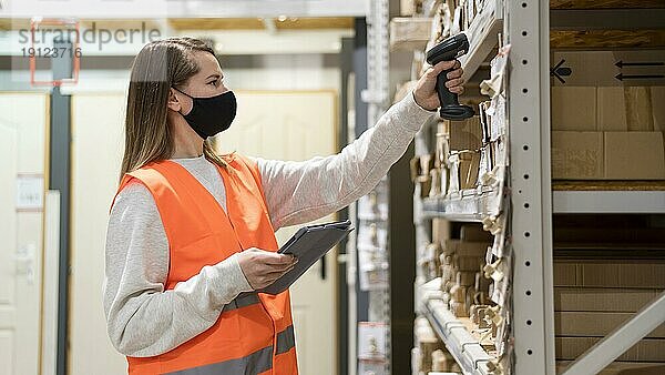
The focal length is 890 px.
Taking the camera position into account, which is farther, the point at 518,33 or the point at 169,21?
the point at 169,21

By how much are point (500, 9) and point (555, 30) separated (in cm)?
43

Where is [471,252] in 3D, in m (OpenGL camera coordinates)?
(0.38, -0.18, -2.45)

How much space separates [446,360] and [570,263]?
3.47ft

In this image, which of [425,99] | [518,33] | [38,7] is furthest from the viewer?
[38,7]

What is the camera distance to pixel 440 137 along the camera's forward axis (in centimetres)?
253

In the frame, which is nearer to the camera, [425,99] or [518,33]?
[518,33]

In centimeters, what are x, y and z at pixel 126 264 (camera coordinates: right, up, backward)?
(-40, -15, -173)

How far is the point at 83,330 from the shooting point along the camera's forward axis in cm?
241

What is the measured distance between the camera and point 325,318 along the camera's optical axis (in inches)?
105

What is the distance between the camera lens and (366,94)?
2.79 meters

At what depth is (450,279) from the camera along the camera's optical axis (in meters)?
2.60

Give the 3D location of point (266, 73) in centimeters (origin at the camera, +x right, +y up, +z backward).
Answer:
(-19, 32, -250)

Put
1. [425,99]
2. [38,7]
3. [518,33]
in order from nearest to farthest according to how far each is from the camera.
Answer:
[518,33], [425,99], [38,7]

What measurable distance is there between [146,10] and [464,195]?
1.06m

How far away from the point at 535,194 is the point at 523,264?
11 centimetres

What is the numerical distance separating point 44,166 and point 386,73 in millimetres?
1154

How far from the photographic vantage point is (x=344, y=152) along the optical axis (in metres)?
2.04

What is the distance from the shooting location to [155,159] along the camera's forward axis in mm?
1868

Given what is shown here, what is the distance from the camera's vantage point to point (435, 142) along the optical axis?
11.7ft

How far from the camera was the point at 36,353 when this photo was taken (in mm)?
2484

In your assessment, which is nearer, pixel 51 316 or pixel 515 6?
pixel 515 6

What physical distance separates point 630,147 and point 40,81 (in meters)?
1.58
